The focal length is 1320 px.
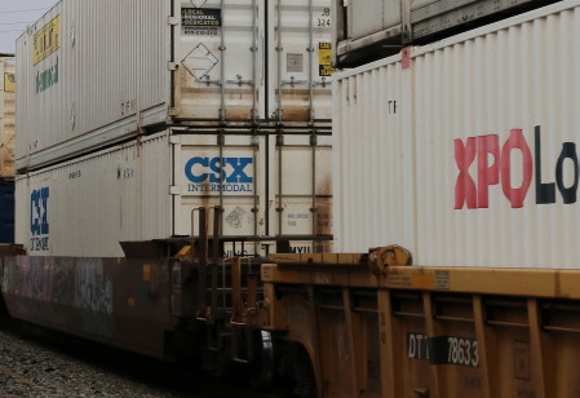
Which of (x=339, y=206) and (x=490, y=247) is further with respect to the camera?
(x=339, y=206)

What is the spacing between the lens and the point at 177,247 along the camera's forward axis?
1440 centimetres

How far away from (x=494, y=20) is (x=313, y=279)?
2765 millimetres

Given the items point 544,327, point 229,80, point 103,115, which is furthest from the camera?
point 103,115

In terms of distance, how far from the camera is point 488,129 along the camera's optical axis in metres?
8.18

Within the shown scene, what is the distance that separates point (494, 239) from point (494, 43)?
1221 millimetres

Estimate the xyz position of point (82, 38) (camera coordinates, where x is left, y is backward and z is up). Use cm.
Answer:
(310, -1969, 240)

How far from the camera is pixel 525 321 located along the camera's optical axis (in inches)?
301

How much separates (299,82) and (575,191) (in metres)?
8.29

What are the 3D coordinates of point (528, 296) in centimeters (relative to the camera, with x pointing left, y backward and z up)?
(-134, -740, -55)

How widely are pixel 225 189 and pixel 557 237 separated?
7.69 m

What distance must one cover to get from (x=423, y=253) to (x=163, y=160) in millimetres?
6298

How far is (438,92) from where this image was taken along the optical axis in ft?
29.1

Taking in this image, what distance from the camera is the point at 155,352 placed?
1495 cm

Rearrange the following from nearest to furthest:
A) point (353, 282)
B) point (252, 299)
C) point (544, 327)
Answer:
point (544, 327) < point (353, 282) < point (252, 299)

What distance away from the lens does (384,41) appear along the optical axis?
1003 cm

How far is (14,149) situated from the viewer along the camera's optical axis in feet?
83.9

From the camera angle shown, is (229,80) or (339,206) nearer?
(339,206)

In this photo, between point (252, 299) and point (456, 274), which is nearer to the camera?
point (456, 274)

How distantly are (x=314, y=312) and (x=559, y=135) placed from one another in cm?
363

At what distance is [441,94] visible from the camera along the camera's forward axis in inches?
347

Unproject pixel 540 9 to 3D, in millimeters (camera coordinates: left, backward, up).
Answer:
(-1467, -7668, 1107)

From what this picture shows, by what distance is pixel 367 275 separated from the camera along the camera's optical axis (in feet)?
31.1
